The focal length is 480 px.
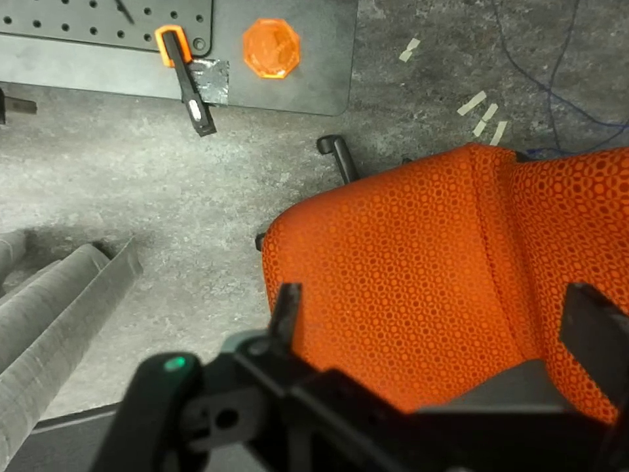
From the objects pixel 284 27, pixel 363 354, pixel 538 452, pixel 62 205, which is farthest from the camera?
pixel 62 205

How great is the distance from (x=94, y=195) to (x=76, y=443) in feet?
2.297

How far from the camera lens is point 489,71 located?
138.6 centimetres

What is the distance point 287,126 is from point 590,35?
959mm

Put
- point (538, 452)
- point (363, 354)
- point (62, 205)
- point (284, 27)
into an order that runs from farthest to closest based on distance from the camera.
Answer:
point (62, 205), point (363, 354), point (284, 27), point (538, 452)

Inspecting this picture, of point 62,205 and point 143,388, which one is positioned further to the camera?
point 62,205

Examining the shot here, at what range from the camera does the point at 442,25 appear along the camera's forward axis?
133.7 centimetres

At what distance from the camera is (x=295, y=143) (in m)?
1.332

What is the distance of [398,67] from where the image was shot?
1341 mm

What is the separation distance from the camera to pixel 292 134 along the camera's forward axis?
1.326 meters

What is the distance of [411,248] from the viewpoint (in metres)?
0.872

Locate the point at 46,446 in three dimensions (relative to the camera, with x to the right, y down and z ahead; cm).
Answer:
(-73.9, 58.3, 136.8)

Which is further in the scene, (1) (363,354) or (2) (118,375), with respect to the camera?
(2) (118,375)

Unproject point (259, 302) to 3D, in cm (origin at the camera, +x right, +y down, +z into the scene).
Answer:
(-15.9, 19.3, 140.3)

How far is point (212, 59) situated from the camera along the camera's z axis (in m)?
0.510

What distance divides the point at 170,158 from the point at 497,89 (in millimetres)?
957

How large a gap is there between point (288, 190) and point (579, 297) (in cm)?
122.8

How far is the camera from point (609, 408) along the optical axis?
0.697 metres

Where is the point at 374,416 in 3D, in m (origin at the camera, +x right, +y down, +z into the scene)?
(0.011, 0.032, 0.086)

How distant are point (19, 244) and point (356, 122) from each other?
90.6cm

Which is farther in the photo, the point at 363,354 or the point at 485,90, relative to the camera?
the point at 485,90

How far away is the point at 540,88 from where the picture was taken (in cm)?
142.1

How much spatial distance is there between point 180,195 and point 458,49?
88.2cm
